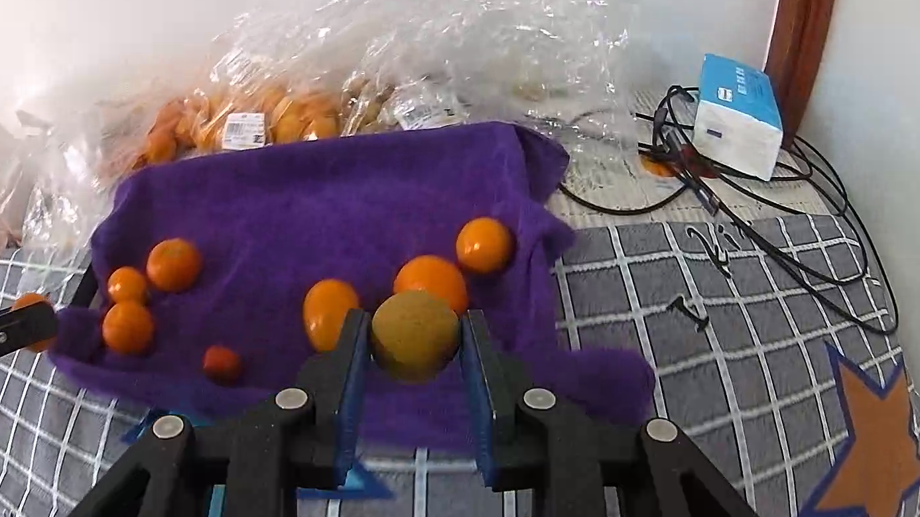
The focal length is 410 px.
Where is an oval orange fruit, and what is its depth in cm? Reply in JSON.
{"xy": [434, 274], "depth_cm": 20.7}
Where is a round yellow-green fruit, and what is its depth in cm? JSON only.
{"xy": [415, 328], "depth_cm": 10.8}
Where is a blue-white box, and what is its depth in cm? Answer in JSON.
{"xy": [736, 124], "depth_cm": 26.5}
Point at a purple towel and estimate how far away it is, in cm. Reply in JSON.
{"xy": [286, 217], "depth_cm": 30.2}
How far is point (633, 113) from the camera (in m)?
0.323
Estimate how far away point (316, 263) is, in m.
0.267
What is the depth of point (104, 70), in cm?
42.6
